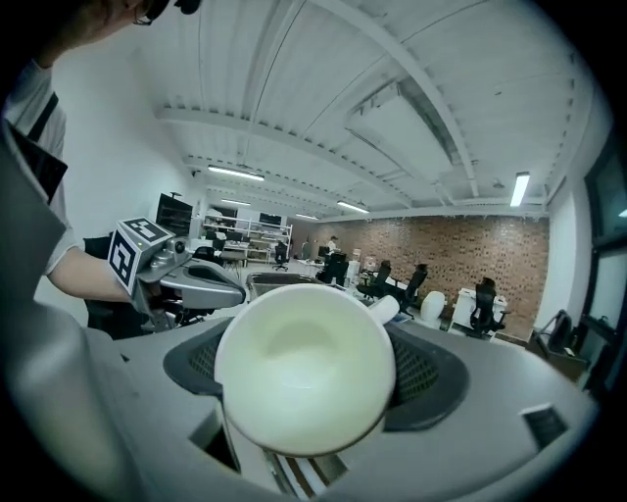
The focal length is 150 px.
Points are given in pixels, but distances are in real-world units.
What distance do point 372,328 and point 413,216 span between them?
4.44 metres

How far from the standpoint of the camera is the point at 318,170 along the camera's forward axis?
9.629 feet

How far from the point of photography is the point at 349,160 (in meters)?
2.40

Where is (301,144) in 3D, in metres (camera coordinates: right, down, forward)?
(-0.127, -1.646, 1.998)

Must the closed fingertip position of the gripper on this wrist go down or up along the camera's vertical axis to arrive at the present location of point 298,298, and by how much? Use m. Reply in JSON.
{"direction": "up", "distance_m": 0.027}

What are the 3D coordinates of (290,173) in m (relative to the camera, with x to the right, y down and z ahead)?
(-0.454, -1.864, 3.279)

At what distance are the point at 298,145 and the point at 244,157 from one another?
138.0 centimetres

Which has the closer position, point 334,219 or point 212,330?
point 212,330

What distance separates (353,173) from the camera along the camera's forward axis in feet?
8.27

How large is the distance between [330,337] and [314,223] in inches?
231.52

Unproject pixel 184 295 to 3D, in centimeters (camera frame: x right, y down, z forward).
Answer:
(-15.0, 5.3, 14.3)

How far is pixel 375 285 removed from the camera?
315.4 centimetres

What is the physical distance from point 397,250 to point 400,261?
1.064 ft

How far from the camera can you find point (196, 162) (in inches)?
102.87

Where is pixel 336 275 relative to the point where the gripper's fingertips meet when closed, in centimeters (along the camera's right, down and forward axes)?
(58.1, 45.7, 298.9)

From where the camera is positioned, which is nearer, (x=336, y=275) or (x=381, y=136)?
(x=381, y=136)

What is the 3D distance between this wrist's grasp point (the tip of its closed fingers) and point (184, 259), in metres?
0.20

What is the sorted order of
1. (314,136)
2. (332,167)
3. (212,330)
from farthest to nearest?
(332,167) → (314,136) → (212,330)

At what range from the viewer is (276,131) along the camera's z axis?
5.873 feet

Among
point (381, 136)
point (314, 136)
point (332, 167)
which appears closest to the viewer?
point (381, 136)

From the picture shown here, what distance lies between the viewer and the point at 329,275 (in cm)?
313.6

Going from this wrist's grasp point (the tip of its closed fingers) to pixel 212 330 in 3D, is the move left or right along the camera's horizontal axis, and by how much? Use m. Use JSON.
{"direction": "left", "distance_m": 0.042}

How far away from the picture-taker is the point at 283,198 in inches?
195.72

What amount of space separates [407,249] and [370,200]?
174.9 centimetres

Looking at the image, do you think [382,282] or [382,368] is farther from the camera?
[382,282]

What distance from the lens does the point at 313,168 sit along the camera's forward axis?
2.88 m

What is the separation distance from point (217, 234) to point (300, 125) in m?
3.44
